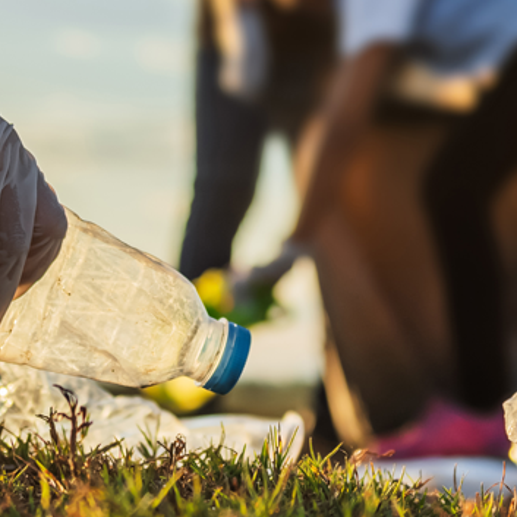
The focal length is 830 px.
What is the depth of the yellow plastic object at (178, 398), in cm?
324.2
